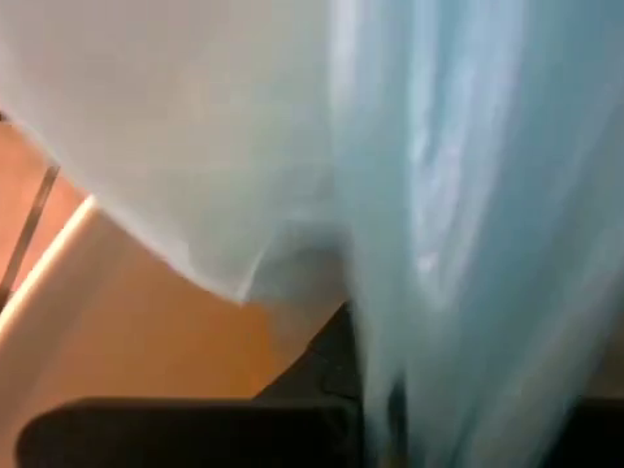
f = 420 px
lens-to-pixel 326,362 distance: 3 inches
lens-to-pixel 339,343 distance: 3 inches
